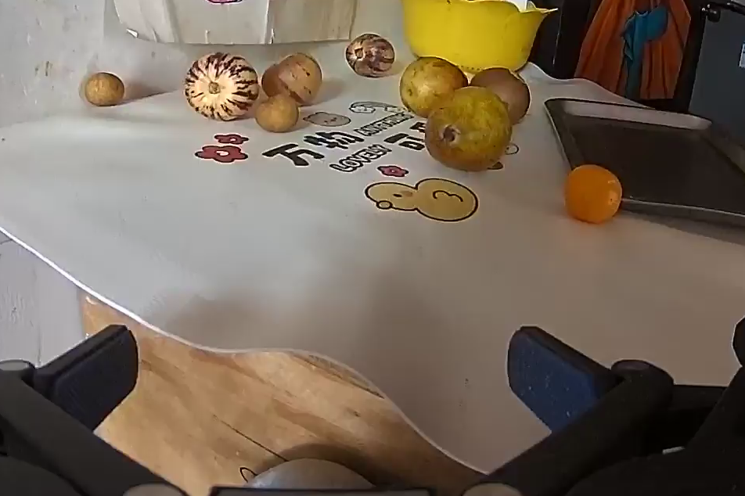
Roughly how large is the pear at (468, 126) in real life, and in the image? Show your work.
Real size ≈ 5.5 cm
Edges: (460, 170), (477, 86)
Size in the image = √((477 - 460)² + (170 - 86)²) = 86 px
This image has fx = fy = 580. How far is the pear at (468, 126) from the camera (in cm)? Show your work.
Depth = focal length · real size / size in the image = 580 · 5.5 / 86 = 37.1 cm
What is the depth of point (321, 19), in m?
0.63
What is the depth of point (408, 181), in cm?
34.3
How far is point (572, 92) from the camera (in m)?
0.70
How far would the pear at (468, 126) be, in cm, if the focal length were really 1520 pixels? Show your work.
Depth = focal length · real size / size in the image = 1520 · 5.5 / 86 = 97.2 cm
